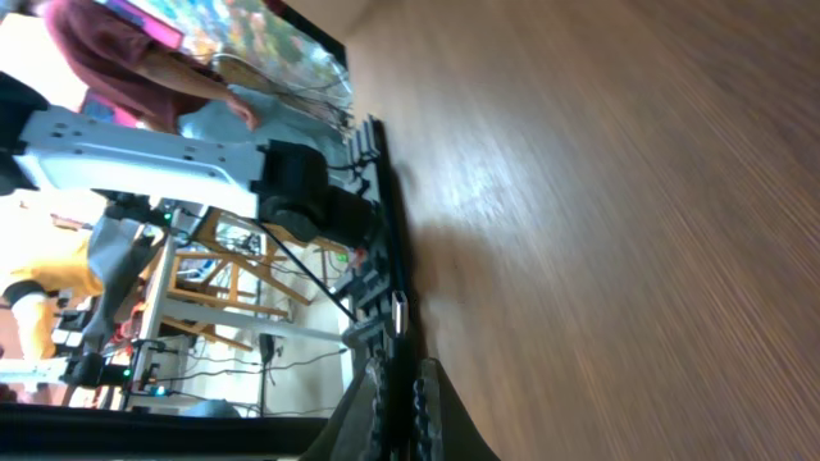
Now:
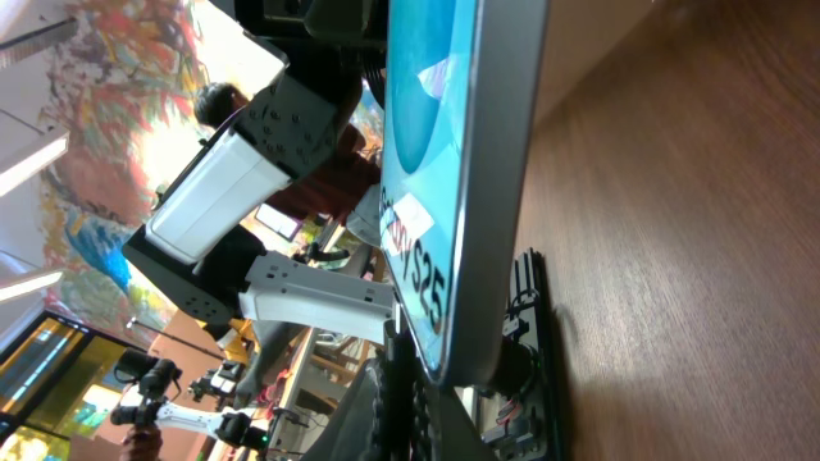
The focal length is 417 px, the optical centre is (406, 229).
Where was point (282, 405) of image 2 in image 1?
[142, 336]
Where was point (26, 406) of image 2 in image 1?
out of view
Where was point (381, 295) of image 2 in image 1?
[204, 152]
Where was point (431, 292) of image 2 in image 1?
out of view
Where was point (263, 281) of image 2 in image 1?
[47, 141]
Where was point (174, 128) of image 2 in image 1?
out of view
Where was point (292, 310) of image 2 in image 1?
[95, 179]
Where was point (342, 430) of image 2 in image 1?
on the gripper
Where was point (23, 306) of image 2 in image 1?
out of view
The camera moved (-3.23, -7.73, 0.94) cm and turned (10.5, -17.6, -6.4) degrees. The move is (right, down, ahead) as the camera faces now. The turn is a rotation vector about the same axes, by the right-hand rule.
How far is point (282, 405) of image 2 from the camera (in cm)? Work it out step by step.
In image 1: (142, 336)
Lens distortion: small
Without the rotation = (142, 336) rotated by (-10.5, 17.6, 6.4) degrees = (274, 380)
Parallax in y = 380 − 405 = -25 px
Pixels from centre = 380 − 229 = 151 px
Depth = (focal length × move down − pixels from centre × move ahead) / parallax = (417 × (-7.73) − 151 × 0.94) / (-25) = (-3223.41 − 141.94) / (-25) = -3365.35 / (-25) = 134.6 cm
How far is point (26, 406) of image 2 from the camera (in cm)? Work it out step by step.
In image 1: out of view, so can't triangulate
Depth ≈ 373.7 cm
